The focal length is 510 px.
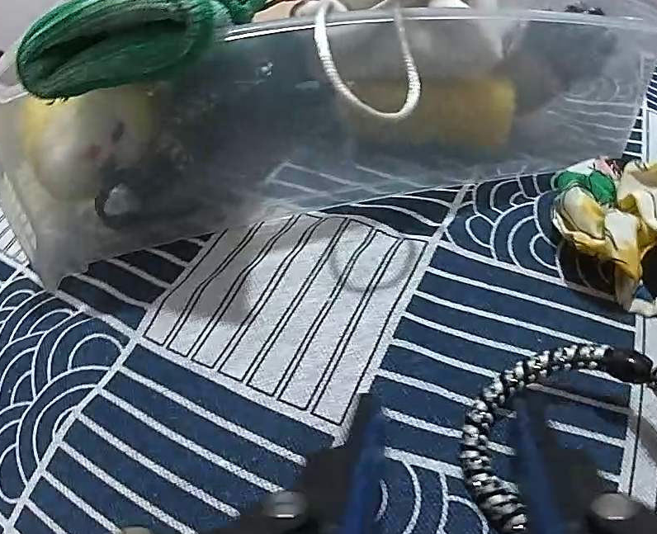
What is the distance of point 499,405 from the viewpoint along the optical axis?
0.397 ft

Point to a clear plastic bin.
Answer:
(320, 146)

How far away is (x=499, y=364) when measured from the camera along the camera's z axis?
13.2 cm

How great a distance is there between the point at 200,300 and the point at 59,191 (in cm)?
6.0

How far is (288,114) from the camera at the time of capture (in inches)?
6.00

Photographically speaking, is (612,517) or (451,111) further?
(451,111)

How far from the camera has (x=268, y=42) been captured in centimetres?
13.3

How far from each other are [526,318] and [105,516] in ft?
0.43

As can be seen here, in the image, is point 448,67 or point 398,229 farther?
point 398,229

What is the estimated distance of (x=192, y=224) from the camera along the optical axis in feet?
0.57

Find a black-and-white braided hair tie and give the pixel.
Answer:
[584, 435]

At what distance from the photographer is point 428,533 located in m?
0.10

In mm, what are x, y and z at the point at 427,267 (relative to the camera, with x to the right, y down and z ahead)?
(32, 0, 161)

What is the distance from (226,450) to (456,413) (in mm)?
60

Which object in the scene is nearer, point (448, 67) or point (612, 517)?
point (612, 517)

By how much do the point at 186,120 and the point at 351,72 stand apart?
52 millimetres

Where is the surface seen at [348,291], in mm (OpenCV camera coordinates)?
(6, 8, 157)

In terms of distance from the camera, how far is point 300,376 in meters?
0.14

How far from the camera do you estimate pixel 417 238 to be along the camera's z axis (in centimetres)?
17.1
